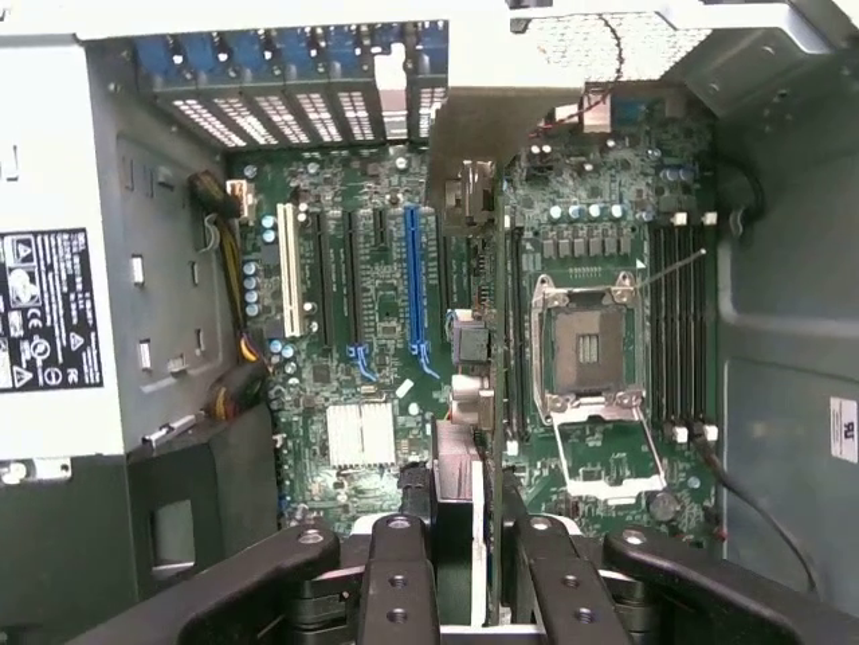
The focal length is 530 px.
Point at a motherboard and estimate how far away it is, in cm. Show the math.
Position in the image: (373, 312)
Edge pixels: (250, 325), (713, 321)
Apparent span = sqrt((713 - 250)**2 + (325 - 321)**2) = 463 px
Actual span ~ 31.7 cm
Distance = focal length * actual span / apparent span = 530 * 31.7 / 463 = 36.3 cm
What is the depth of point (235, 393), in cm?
29.0
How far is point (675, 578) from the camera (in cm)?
9.0
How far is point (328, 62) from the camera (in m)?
0.24
